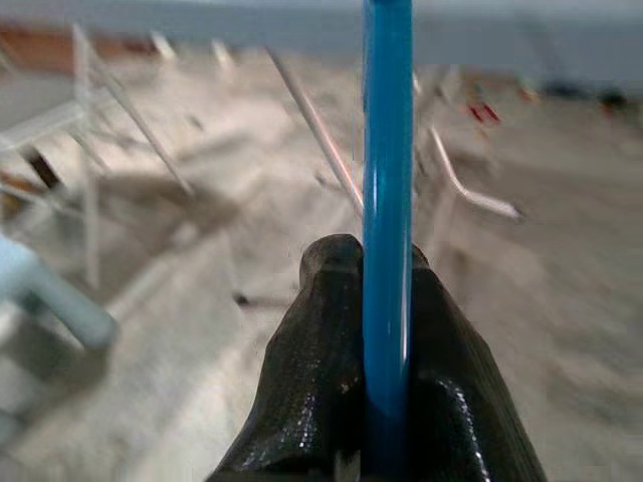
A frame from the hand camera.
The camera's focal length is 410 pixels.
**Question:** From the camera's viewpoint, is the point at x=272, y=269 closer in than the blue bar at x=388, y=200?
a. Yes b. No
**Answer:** b. No

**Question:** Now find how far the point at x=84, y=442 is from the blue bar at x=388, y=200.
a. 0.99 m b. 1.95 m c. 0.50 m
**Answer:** a. 0.99 m

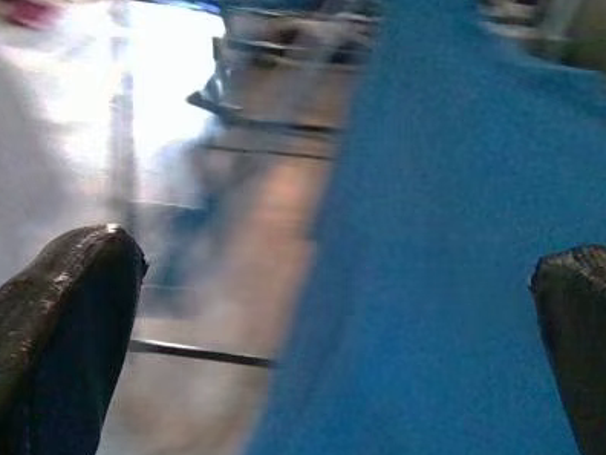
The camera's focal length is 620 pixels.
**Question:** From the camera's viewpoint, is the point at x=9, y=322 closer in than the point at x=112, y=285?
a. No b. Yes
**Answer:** b. Yes

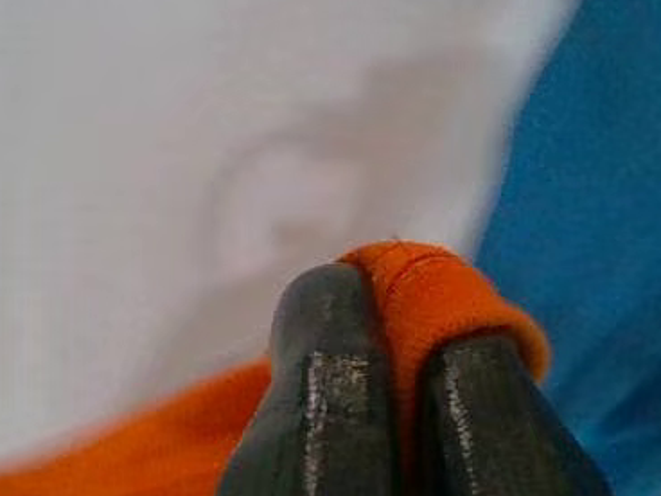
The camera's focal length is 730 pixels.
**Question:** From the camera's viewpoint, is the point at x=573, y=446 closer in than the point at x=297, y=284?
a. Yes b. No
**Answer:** a. Yes

